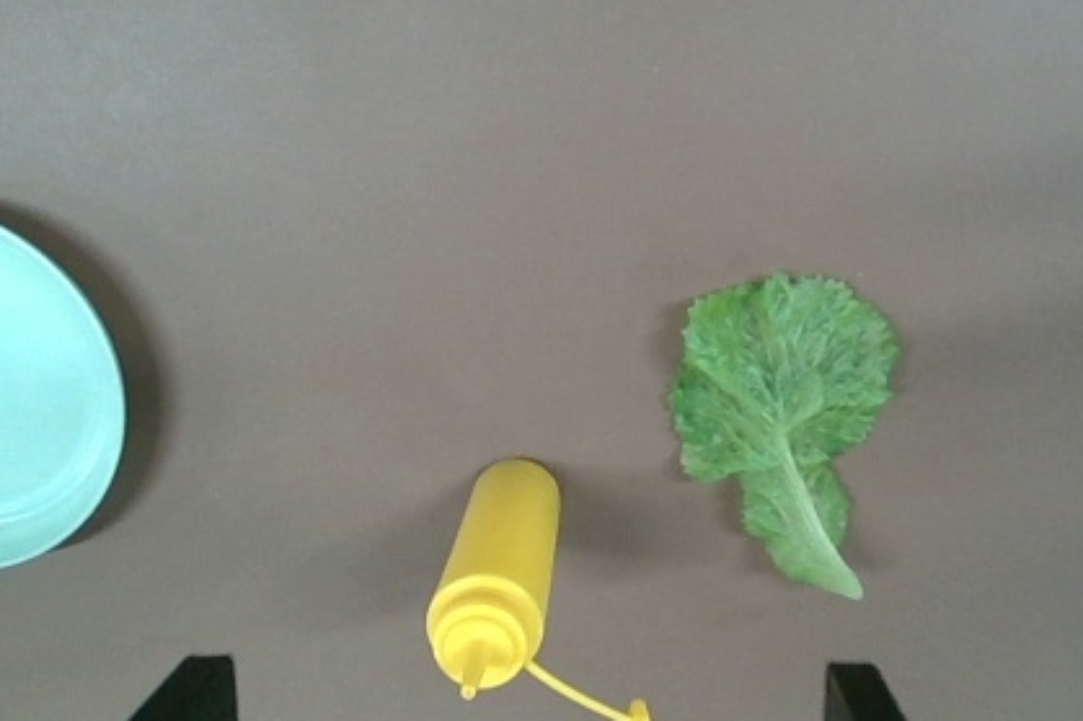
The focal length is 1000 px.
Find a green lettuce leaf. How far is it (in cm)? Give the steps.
Position in the image: (781, 388)
Edge pixels: (759, 537), (797, 276)
Span in the image = sqrt((797 - 759)**2 + (537 - 276)**2) = 264 px
Real span ~ 13.7 cm
Distance = focal length * real span / span in the image = 1000 * 13.7 / 264 = 51.9 cm
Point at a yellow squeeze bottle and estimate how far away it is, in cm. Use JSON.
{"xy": [487, 613], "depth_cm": 39.3}
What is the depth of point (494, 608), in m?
0.393
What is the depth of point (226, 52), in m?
0.482
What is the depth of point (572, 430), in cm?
52.9
